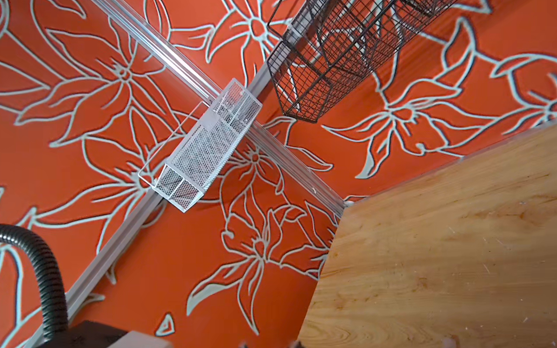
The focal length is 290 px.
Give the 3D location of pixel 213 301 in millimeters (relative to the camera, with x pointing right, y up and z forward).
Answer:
(-141, -259, 613)

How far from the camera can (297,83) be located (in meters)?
0.643

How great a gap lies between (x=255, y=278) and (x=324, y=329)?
0.625 ft

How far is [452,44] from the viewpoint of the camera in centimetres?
49.1

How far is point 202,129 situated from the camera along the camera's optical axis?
557 millimetres

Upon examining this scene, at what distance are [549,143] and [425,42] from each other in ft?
0.763

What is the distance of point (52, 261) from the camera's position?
13.5cm

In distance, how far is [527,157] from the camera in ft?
1.519

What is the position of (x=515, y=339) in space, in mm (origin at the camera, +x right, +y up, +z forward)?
(261, -171, 320)

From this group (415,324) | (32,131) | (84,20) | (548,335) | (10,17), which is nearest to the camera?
(548,335)

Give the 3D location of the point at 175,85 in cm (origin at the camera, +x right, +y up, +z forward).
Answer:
(-26.2, 20.7, 74.8)

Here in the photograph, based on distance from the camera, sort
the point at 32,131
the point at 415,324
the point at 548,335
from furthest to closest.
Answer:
1. the point at 32,131
2. the point at 415,324
3. the point at 548,335

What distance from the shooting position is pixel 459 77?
0.517m

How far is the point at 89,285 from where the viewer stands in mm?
492

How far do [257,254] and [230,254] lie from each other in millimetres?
71

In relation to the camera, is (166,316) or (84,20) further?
(84,20)

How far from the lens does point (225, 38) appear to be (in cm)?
66.0

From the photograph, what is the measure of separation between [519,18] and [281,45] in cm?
35.7

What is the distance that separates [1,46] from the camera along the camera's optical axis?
577 mm

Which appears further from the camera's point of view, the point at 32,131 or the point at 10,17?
the point at 10,17

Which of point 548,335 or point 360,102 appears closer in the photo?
point 548,335

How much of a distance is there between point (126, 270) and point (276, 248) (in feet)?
1.126

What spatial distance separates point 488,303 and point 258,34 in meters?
0.573
